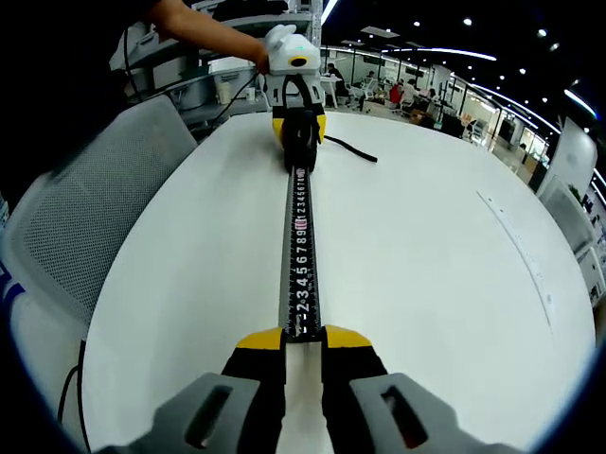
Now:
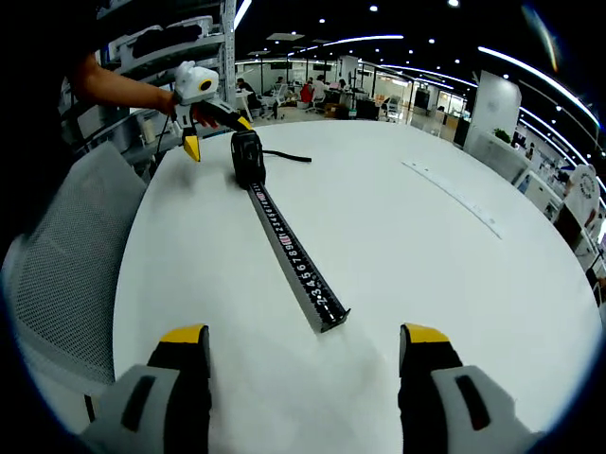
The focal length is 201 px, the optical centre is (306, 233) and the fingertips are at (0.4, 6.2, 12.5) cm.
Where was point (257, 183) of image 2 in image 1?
[303, 168]
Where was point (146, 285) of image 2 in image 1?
[151, 246]
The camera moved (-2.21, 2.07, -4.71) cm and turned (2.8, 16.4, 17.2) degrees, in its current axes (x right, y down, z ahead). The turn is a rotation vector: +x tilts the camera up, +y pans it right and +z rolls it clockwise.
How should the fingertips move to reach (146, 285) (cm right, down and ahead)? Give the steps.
Match in image 1: (151, 246)
Lens distortion: significant, but it mostly cancels in the depth
Without the rotation = (151, 246) rotated by (-2.8, -16.4, -17.2) degrees = (45, 334)
Disparity in x = 45 - 146 = -101 px
Pixels from centre = 45 - 306 = -261 px
Depth = (focal length · move right - pixels from centre · move ahead) / disparity = (201 · (-2.21) - (-261) · (-4.71)) / (-101) = (-444.21 - 1229.31) / (-101) = -1673.52 / (-101) = 16.6 cm
Right of the camera ≈ -17.8 cm
Down from the camera ≈ 5.7 cm
Offset = (right, down, depth) - fingertips = (-17.8, 5.7, 16.6) - (0.4, 6.2, 12.5) = (-18.2, -0.5, 4.1) cm
Between the fingers? no
